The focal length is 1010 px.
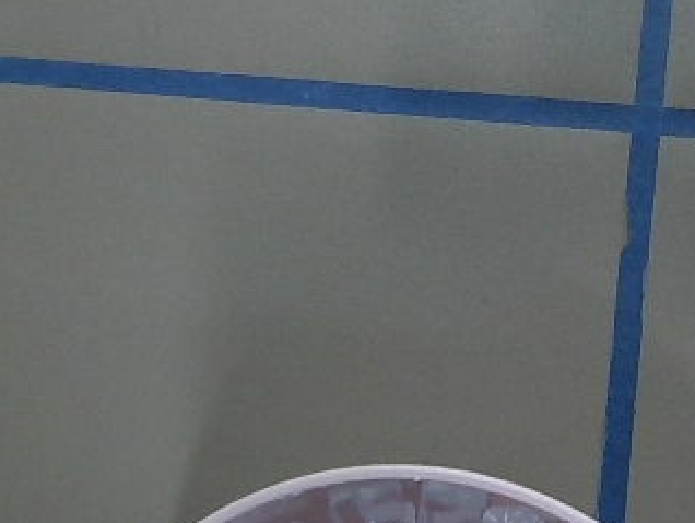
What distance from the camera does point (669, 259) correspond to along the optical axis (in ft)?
1.129

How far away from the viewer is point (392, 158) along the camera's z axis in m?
0.367

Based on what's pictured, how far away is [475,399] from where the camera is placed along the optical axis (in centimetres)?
35.9

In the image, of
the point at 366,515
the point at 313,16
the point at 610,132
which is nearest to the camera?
the point at 366,515

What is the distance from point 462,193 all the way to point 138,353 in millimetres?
133

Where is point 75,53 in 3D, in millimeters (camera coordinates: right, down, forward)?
(-102, -79, 396)

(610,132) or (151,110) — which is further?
(151,110)

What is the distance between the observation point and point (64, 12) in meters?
0.397

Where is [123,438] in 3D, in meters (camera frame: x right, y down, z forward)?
(-0.081, 0.065, 0.388)

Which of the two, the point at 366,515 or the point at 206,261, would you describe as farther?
the point at 206,261

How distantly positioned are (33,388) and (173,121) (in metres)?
0.112

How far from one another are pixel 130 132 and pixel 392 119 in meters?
0.099

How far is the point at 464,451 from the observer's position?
359 millimetres

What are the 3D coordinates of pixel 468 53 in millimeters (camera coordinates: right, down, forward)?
(44, -75, 362)

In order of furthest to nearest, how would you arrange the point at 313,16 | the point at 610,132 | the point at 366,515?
the point at 313,16 → the point at 610,132 → the point at 366,515

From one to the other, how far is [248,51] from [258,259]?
0.253 feet

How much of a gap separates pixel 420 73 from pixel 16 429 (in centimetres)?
20.0

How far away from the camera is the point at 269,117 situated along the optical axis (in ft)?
1.241

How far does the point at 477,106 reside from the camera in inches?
14.19

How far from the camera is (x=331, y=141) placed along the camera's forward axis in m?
0.373

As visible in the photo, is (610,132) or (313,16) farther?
(313,16)

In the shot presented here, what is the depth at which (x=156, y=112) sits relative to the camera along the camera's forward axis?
38.8 centimetres

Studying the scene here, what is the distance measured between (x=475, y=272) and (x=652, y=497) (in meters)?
0.100
